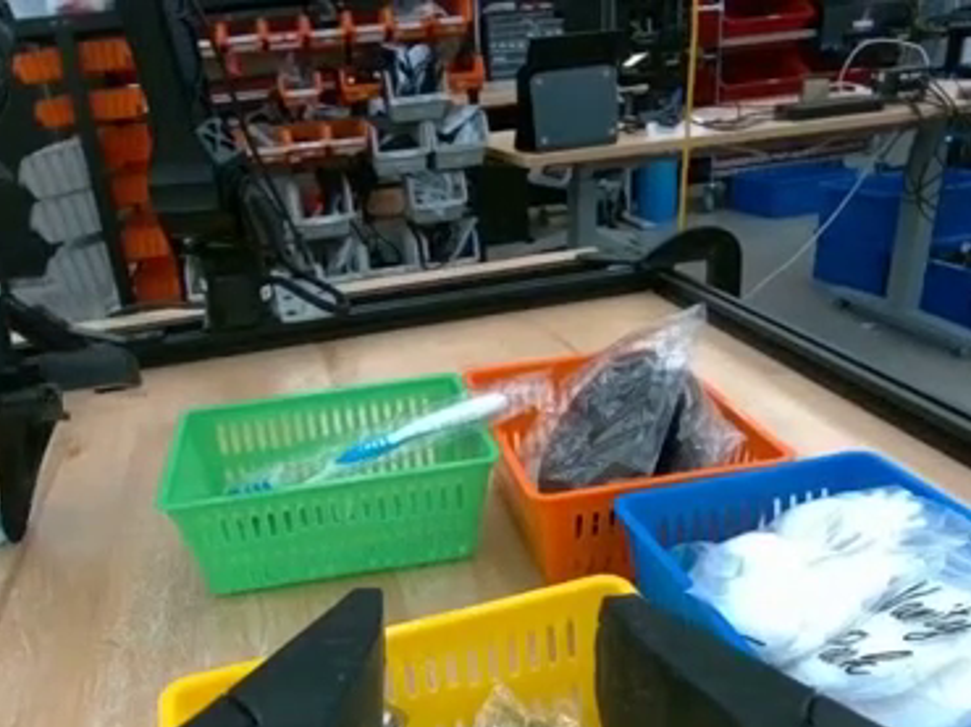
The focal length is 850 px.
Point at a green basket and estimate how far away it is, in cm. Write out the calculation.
Position in the image: (384, 520)
Edge pixels: (165, 508), (494, 459)
Size in the image = √((494 - 165)² + (508 - 459)²) = 333 px
True size ≈ 14.5 cm
Distance = focal length × true size / size in the image = 850 × 14.5 / 333 = 37.0 cm
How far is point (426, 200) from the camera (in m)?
2.401
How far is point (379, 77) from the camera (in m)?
2.308
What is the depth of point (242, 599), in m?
0.398
